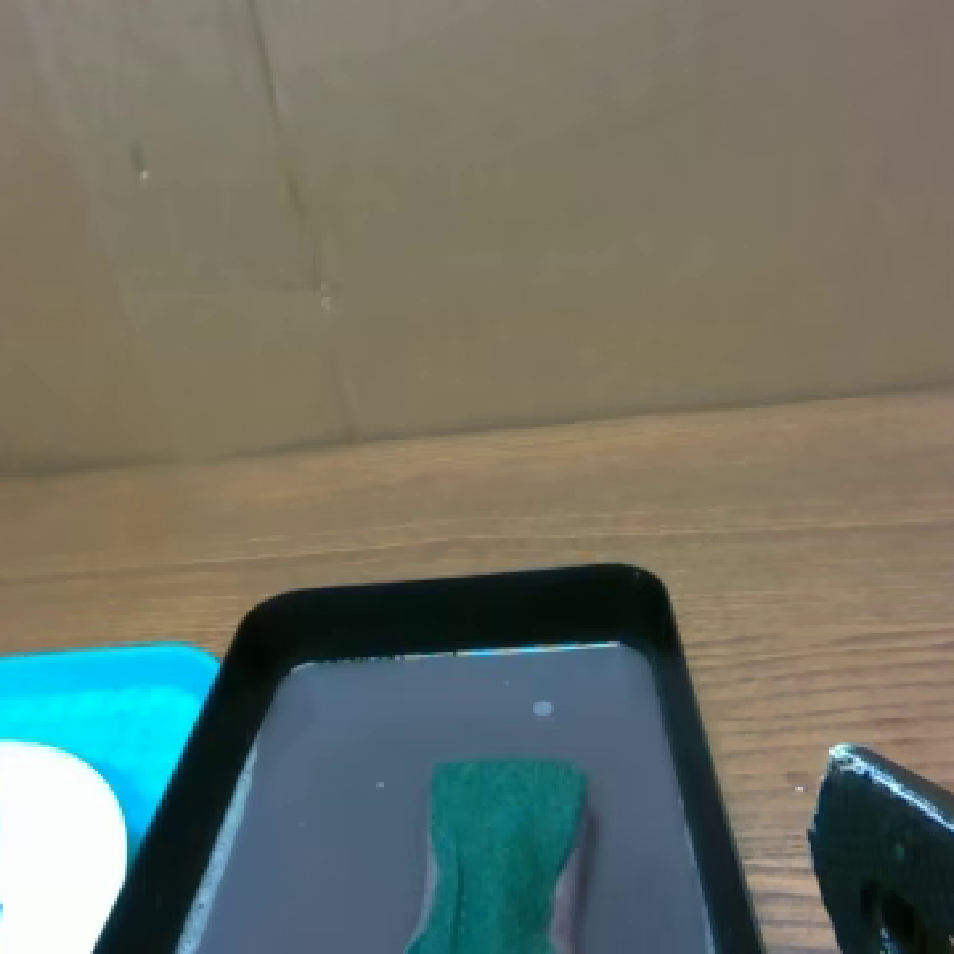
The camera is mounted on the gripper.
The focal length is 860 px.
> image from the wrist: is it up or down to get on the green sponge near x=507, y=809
It's down.
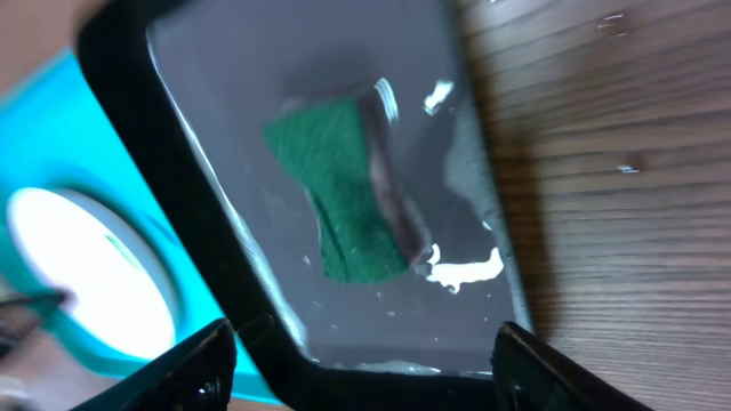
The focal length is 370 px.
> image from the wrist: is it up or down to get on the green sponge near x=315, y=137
It's up.
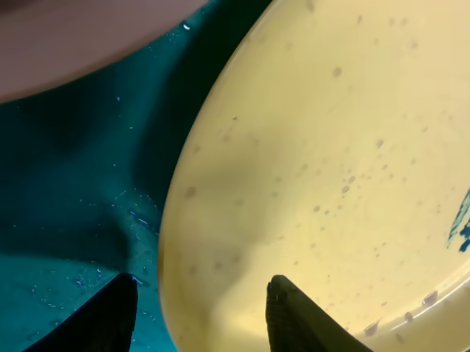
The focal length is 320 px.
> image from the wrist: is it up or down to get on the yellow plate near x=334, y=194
It's up.
